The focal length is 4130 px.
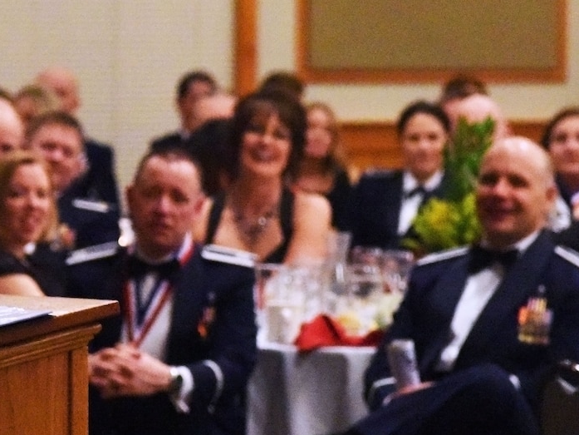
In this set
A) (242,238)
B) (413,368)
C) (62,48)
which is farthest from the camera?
(62,48)

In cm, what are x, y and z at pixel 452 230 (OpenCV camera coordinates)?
(45, 4, 1148)

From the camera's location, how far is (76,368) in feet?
18.5

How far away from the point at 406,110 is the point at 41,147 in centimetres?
213

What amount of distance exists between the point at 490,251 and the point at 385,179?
4389 millimetres

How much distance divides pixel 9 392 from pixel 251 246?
7950 millimetres

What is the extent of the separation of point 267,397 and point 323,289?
82 centimetres

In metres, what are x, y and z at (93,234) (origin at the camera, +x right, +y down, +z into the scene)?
(-0.63, 0.05, 13.24)

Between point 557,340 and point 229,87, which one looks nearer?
point 557,340

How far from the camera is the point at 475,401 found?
9.82 meters

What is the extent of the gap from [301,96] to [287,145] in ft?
11.3

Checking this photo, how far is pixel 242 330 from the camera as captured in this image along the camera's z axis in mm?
10672

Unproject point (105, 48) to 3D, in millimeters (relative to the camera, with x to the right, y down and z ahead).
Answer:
(-959, -877, 21467)

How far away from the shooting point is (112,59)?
21499mm

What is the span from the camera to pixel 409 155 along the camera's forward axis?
15.2 m

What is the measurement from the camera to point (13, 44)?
21.3m

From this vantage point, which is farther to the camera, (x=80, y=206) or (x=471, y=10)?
(x=471, y=10)

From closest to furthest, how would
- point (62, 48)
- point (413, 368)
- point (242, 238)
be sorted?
point (413, 368), point (242, 238), point (62, 48)

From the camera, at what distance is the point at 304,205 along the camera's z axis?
44.1 ft

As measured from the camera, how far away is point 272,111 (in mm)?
13331

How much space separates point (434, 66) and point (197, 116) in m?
4.02

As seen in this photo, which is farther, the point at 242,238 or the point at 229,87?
the point at 229,87

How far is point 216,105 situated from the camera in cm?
1697
